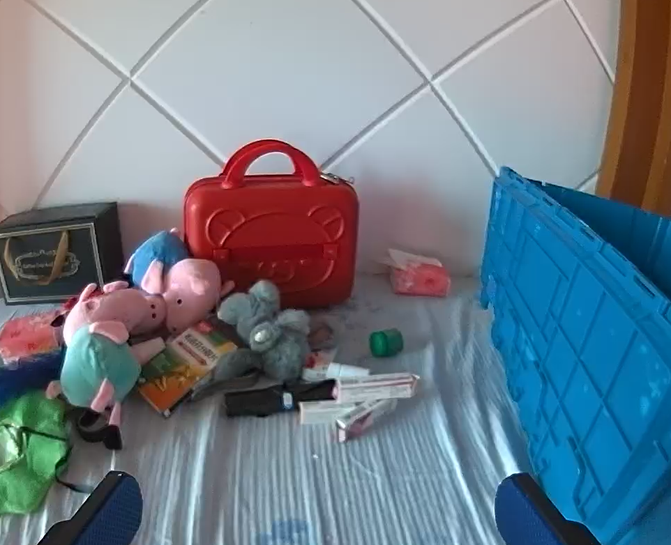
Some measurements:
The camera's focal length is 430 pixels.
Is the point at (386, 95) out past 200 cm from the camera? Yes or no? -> no
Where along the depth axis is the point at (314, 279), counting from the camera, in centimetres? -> Its depth is about 73.5 cm.
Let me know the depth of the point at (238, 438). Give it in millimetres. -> Roughly 484 mm from the viewpoint.
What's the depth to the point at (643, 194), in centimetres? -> 82.2 cm.
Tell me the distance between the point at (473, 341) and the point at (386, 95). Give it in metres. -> About 0.500 m, straight-line.
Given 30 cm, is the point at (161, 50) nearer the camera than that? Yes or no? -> no
